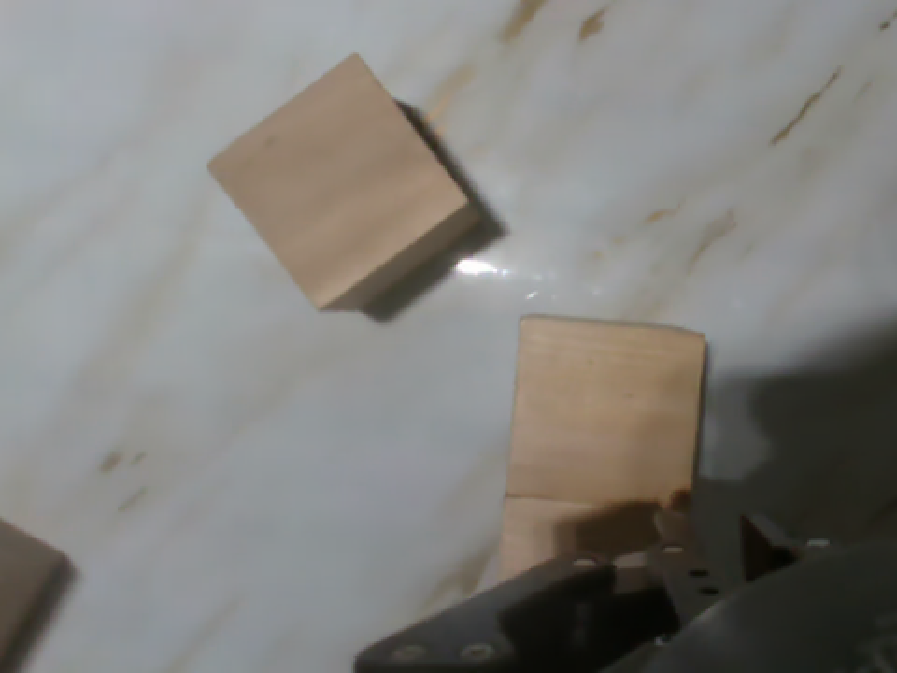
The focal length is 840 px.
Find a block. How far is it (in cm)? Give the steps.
Position in the image: (333, 176)
Edges: (271, 247), (419, 135)
Size in pixels = √((419 - 271)² + (247 - 135)²) = 186 px
Actual size ≈ 5.9 cm
Distance = focal length × actual size / size in pixels = 840 × 5.9 / 186 = 26.6 cm
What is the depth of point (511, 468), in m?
0.274
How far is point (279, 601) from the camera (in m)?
0.332
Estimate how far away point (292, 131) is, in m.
0.268
